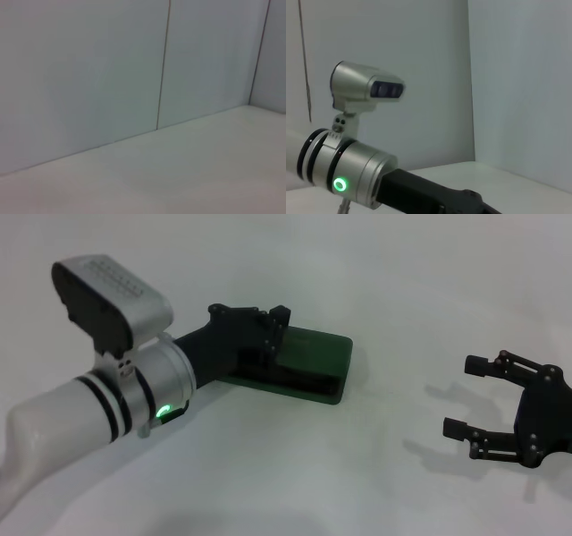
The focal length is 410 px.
what depth is the spot at pixel (367, 38) at
Give it in centimetres.
Answer: 86 cm
The spot at pixel (502, 207) to the spot at pixel (367, 38), how far? Give it in centimetres.
Answer: 44 cm
Looking at this photo, what's the depth of the spot at pixel (448, 69)? Give it in centimetres.
Answer: 96 cm
What's the 3D distance the spot at pixel (448, 69) to the spot at pixel (447, 6)? Give it in centimetres.
Answer: 14 cm
Of the spot at pixel (447, 6) and the spot at pixel (540, 11), which has the smaller depth?
Answer: the spot at pixel (540, 11)
Estimate how far from the lens the spot at pixel (307, 64) is. Give it in centimetres.
Answer: 81 cm
I need the actual distance from the spot at pixel (563, 138) to the spot at pixel (307, 64), not the on-screen one. Give it in centimetres.
Answer: 50 cm
